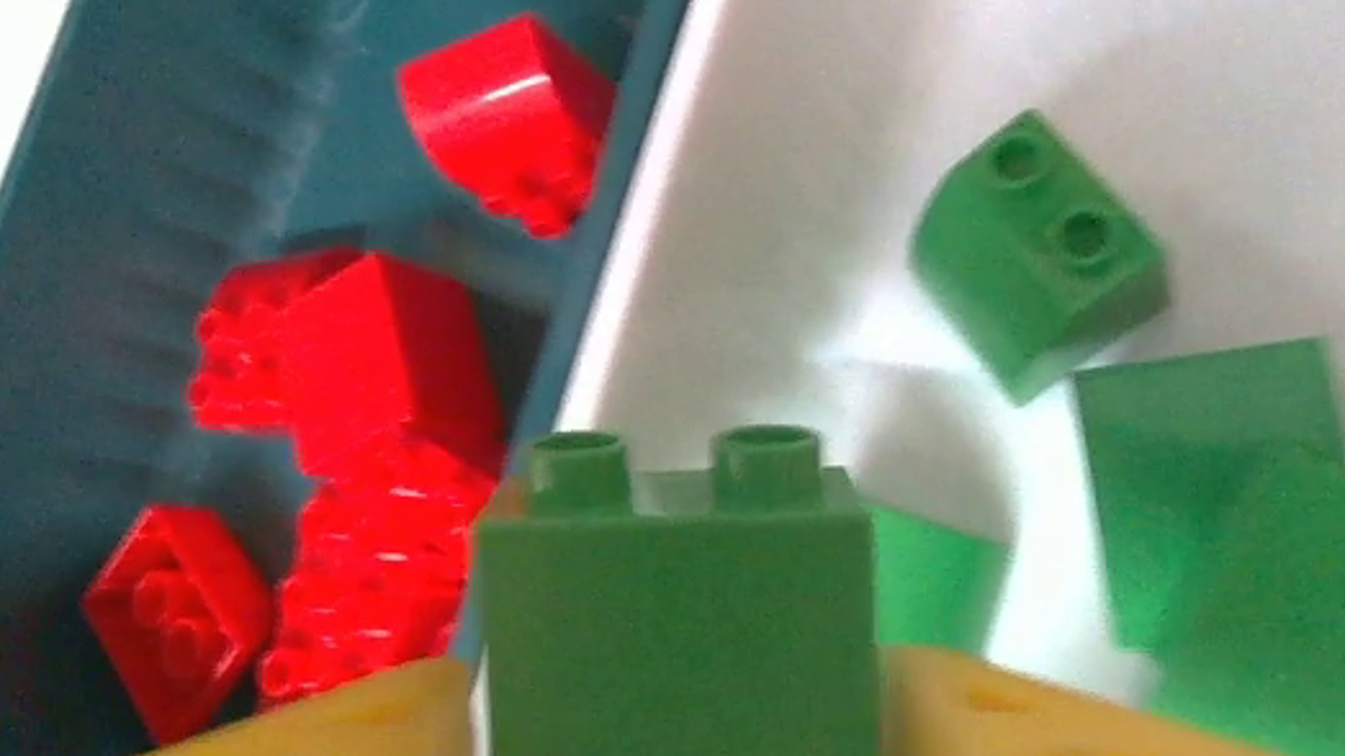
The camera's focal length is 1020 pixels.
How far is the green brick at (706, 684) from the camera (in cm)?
7.6
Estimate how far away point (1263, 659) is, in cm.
11.4
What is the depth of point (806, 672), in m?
0.08
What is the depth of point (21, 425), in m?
0.23
